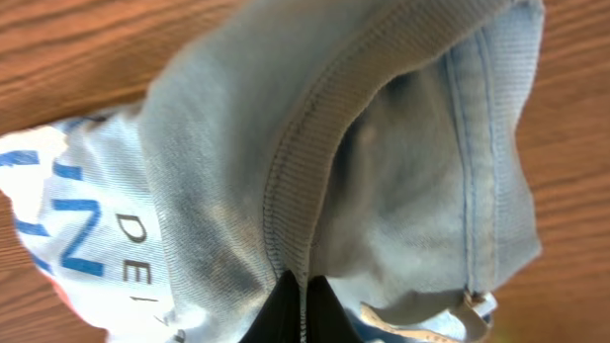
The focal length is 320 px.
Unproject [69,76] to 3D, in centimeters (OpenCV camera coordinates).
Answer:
(-11.0, -4.4, 14.7)

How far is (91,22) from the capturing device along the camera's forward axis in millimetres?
133

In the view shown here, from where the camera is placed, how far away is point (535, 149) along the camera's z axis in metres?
0.140

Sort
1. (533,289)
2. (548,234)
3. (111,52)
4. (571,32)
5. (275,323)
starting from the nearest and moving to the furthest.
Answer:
1. (275,323)
2. (571,32)
3. (111,52)
4. (548,234)
5. (533,289)

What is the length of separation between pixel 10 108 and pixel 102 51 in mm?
67

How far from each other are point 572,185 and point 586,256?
49 millimetres

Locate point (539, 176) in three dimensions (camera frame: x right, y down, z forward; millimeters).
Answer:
(107, 2, 147)

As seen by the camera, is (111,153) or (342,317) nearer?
(342,317)

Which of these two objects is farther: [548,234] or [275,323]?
[548,234]

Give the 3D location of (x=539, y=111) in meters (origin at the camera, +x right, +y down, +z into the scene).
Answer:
(0.096, -0.025, 0.131)

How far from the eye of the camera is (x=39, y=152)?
15.3cm

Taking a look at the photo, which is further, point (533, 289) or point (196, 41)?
point (533, 289)

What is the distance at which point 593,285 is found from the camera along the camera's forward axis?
17.6 centimetres

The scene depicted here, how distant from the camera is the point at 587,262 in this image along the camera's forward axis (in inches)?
6.64

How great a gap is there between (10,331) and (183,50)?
1.051 feet

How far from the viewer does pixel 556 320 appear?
0.638 feet

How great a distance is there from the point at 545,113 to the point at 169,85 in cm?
15.7

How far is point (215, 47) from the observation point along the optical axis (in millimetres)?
129

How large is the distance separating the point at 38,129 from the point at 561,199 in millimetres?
255

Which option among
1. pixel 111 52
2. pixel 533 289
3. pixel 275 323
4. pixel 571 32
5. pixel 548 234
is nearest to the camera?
pixel 275 323

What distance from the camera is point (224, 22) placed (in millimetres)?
127

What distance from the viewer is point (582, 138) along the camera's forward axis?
13.5 centimetres

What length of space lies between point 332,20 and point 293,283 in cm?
9.5
